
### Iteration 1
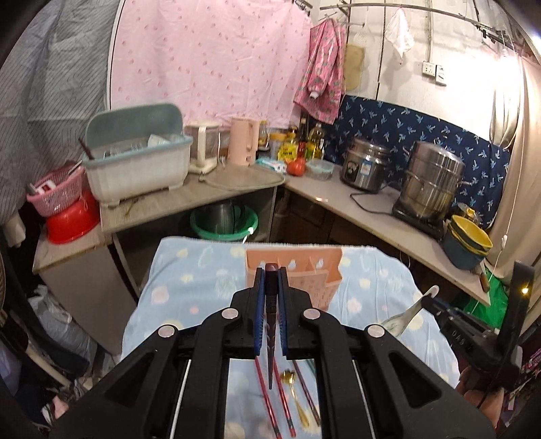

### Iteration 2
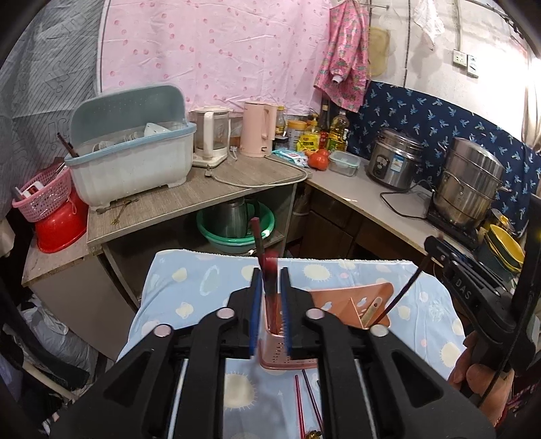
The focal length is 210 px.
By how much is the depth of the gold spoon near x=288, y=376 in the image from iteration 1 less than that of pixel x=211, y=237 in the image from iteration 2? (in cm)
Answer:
49.2 cm.
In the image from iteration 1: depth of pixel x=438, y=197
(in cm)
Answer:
66.4 cm.
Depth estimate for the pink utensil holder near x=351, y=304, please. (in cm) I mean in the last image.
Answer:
26.0 cm.
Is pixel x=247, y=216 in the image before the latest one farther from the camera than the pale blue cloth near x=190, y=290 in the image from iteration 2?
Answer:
Yes.
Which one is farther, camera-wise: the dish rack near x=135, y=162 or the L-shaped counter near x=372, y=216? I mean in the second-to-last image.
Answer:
The L-shaped counter.
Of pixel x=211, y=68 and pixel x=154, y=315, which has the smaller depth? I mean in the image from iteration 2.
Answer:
Pixel x=154, y=315.
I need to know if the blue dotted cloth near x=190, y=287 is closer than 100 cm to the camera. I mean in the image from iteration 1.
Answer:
Yes.
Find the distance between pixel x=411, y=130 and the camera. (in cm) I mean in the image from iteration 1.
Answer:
92.0 cm.
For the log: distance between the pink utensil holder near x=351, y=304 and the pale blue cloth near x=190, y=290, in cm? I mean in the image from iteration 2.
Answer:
29.5 cm.
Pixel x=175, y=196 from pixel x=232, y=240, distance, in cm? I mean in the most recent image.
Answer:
29.5 cm.
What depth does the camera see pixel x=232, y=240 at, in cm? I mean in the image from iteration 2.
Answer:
77.6 cm.
